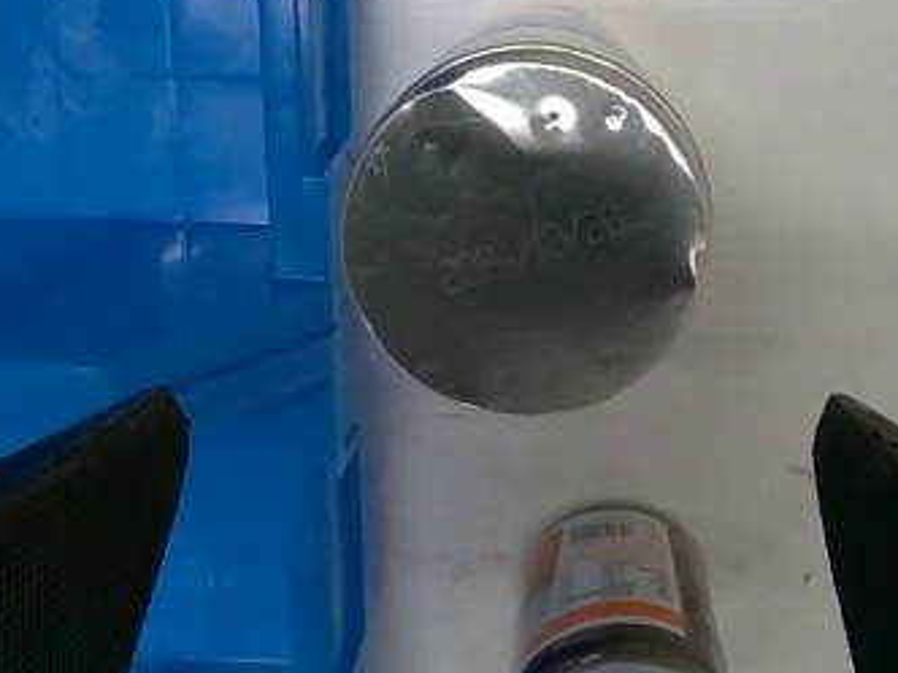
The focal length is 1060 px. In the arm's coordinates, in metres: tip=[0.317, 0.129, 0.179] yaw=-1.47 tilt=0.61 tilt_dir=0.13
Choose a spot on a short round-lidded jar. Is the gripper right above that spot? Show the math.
Short round-lidded jar: pixel (526, 214)
Where the gripper would land: (505, 373)
Offset right in the image ~ 0.004 m
Offset up in the image ~ 0.025 m
Image right, in the arm's axes = (cos(yaw), sin(yaw)) = (cos(-1.47), sin(-1.47)) = (0.101, -0.995)
Image up, in the arm's axes = (-sin(yaw), cos(yaw)) = (0.995, 0.101)
Move = offset right * image right + offset up * image up = 0.004 * (0.101, -0.995) + 0.025 * (0.995, 0.101) = (0.025, -0.001) m
Target = tip + move = (0.317, 0.129) + (0.025, -0.001) = (0.342, 0.128) m
Length of the move = sqrt(0.025**2 + (-0.001)**2) = 0.025 m
Lined up (within 0.02 m)? 0.025 >= 0.02, so no
